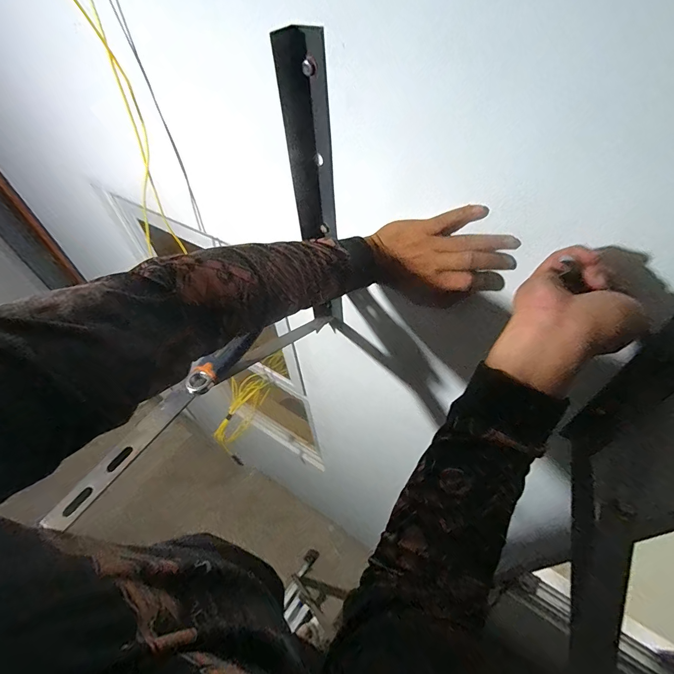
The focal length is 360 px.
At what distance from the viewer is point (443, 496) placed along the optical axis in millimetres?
308

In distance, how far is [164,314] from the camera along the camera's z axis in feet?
0.911

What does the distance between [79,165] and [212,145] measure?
0.847 feet

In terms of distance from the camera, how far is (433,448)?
1.077 feet

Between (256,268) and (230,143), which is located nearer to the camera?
(256,268)

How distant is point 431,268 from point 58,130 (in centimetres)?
50.1

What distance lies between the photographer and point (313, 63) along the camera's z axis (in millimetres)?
379

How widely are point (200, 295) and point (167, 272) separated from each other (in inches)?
1.19

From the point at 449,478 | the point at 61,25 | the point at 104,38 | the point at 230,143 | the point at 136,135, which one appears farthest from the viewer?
the point at 230,143

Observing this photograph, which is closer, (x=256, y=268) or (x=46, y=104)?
(x=256, y=268)

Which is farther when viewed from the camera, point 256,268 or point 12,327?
point 256,268

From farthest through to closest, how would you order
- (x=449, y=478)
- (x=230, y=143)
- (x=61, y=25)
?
(x=230, y=143) > (x=61, y=25) > (x=449, y=478)

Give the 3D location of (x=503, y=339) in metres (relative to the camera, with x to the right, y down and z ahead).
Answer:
(0.138, 0.002, 0.301)

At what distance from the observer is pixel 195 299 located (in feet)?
0.970

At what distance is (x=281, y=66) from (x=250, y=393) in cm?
91.1

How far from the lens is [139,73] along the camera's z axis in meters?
0.544

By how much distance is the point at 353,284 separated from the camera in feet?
1.521

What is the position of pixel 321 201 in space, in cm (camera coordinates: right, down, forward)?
(-2.2, -18.8, 50.4)

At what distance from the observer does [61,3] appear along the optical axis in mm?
389

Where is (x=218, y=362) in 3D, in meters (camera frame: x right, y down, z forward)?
(-0.135, 0.029, 0.413)

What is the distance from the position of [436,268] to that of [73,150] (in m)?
0.513

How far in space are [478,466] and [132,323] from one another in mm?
294

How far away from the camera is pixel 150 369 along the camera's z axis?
282mm
